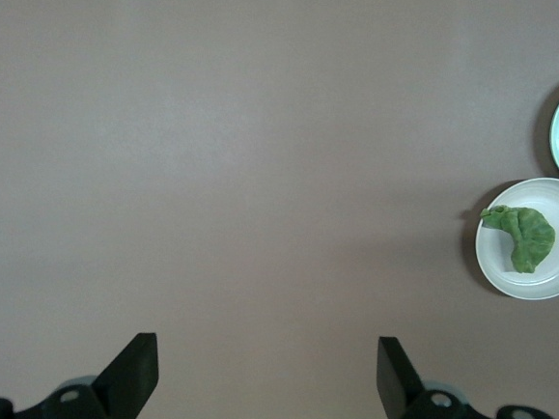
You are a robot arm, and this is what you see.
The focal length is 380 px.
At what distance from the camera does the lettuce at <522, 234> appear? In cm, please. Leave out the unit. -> 57.5
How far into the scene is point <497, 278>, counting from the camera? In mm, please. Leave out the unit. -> 594
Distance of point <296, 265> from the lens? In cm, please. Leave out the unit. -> 63.0
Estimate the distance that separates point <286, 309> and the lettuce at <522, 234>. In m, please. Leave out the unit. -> 0.401
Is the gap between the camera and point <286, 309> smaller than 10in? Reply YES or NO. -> NO
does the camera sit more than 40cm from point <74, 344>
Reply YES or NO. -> YES
